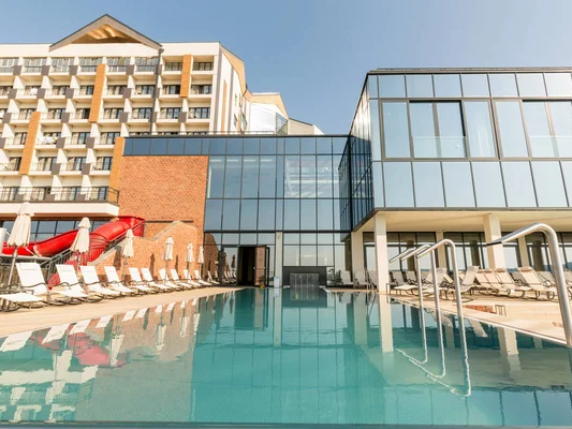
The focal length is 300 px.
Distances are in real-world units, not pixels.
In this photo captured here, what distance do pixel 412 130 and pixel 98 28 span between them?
35.7m

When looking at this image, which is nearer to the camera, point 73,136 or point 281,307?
point 281,307

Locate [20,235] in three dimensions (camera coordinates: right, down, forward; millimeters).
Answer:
(-7919, 630, 9383)

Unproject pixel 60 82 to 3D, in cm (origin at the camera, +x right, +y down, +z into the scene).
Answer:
(-2256, -1332, 3125)

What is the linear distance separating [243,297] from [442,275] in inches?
300

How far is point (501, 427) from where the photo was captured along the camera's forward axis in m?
1.44

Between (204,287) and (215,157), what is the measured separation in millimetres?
9414

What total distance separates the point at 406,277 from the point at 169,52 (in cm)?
3082

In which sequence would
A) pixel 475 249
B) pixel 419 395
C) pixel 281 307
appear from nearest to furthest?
pixel 419 395, pixel 281 307, pixel 475 249

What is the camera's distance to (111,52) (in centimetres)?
3137

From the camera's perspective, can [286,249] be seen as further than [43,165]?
No

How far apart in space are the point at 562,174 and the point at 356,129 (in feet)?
33.8

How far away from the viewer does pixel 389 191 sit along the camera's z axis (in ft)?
43.8

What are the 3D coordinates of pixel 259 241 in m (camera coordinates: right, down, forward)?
(-1.80, 1.90, 20.77)

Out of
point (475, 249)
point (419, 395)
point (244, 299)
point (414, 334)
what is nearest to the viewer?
point (419, 395)

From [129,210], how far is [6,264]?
1385 centimetres

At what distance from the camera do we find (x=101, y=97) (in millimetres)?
29770

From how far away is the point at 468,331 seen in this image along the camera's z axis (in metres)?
4.49

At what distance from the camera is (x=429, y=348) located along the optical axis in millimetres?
3540

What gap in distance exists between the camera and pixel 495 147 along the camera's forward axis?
13406mm

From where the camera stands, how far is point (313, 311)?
7.54 m

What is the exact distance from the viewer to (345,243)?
20.5m

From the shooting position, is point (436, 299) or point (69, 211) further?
point (69, 211)
